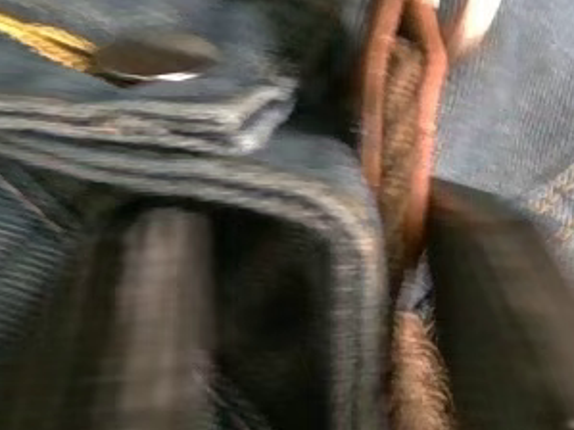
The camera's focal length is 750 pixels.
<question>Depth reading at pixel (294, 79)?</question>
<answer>10.0 centimeters</answer>
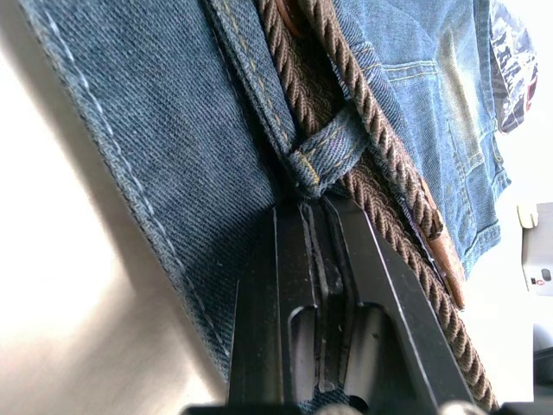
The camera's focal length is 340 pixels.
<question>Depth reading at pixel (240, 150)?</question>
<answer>9.0 centimeters</answer>
